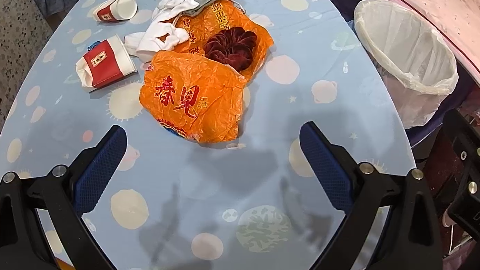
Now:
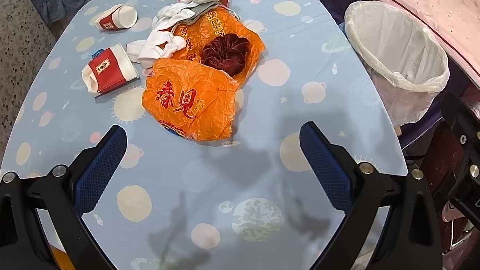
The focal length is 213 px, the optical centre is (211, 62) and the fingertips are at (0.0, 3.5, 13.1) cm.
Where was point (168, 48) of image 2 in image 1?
[169, 40]
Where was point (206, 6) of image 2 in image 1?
out of view
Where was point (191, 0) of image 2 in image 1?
out of view
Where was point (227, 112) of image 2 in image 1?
[234, 112]
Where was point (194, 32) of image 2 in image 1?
[197, 25]
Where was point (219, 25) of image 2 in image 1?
[224, 18]
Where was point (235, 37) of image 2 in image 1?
[241, 31]
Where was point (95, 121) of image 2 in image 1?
[88, 118]
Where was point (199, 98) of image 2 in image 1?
[202, 95]
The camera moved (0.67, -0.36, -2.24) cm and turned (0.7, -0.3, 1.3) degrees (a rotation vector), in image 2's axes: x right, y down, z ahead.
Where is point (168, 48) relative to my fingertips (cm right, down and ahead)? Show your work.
In image 1: (169, 40)
Lens distortion: small
Corrected for the turn = (169, 40) rotated by (-0.7, 0.3, -1.3) degrees = (170, 44)
Shift in y = 44 − 48 = -4 px, too small to triangulate
Estimated depth ≈ 30.4 cm
Right of the camera ≈ -6.3 cm
Down from the camera ≈ -2.0 cm
Offset = (right, down, depth) − fingertips = (-6.3, -2.0, 30.4) − (0.0, 3.5, 13.1) = (-6.3, -5.5, 17.3) cm
Would the fingertips close on that exact spot? no
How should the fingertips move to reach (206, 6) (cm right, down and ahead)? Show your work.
In image 1: out of view, so can't triangulate
Estimated depth ≈ 33.0 cm
Right of the camera ≈ -0.8 cm
Down from the camera ≈ -9.0 cm
Offset = (right, down, depth) − fingertips = (-0.8, -9.0, 33.0) − (0.0, 3.5, 13.1) = (-0.8, -12.5, 19.9) cm
Would the fingertips close on that exact spot? no
